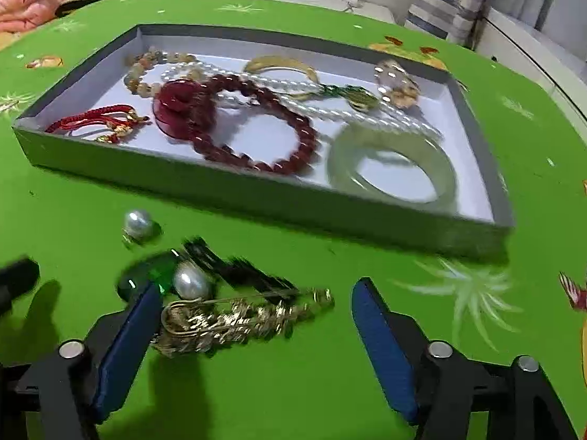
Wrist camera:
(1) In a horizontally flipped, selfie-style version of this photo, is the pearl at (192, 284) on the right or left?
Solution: Right
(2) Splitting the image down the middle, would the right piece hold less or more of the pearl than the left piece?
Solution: Less
